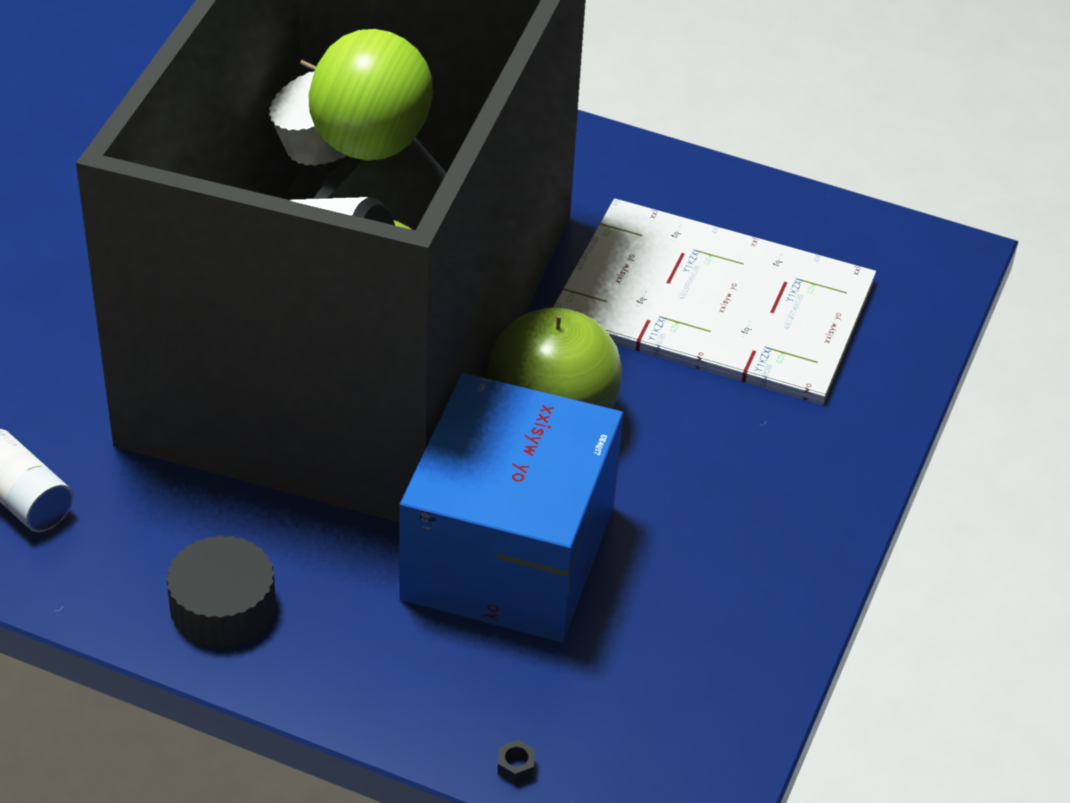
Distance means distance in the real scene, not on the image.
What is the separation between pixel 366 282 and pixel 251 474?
192mm

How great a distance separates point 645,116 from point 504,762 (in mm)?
1969

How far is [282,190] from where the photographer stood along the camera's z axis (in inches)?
59.25

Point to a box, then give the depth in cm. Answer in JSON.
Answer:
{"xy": [509, 506], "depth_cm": 121.3}

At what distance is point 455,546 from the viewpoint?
122.2 centimetres

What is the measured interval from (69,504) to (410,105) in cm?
30.7

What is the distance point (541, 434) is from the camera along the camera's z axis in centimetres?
125.3

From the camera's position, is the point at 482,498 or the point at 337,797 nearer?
the point at 482,498

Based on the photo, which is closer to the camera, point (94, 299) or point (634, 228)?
point (94, 299)

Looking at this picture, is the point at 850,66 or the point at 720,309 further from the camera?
the point at 850,66

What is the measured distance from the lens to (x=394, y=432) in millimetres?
1259

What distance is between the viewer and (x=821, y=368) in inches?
55.37

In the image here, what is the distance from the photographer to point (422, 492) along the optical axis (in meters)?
1.22

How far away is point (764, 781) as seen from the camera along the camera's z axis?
3.912ft

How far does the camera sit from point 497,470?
1232 millimetres

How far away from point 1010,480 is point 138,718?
1.04 metres

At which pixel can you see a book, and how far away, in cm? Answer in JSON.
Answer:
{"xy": [719, 300], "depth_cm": 144.8}

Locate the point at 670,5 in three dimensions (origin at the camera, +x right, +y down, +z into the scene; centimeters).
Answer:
(19.8, -57.8, 324.1)

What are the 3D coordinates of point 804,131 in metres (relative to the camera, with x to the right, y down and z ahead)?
(0.371, -0.371, 3.045)
